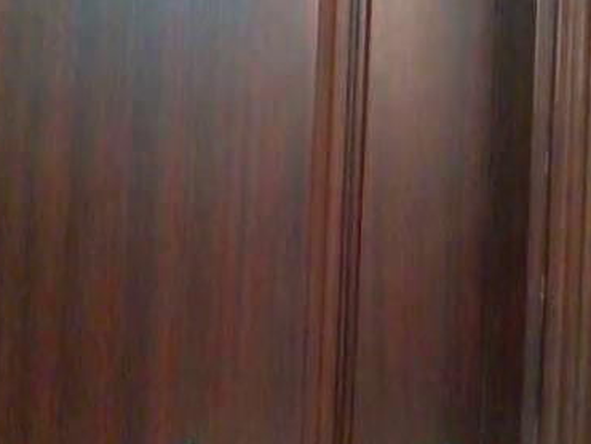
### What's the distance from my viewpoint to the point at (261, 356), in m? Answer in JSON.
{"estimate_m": 0.471}

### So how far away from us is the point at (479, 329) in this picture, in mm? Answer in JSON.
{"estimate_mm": 453}

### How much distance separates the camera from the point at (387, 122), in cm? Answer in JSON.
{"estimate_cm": 48.0}

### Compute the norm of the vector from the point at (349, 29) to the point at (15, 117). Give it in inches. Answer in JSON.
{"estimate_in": 12.7}

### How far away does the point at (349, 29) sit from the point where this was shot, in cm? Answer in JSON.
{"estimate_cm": 49.0}

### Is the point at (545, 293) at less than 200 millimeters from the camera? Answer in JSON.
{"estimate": false}

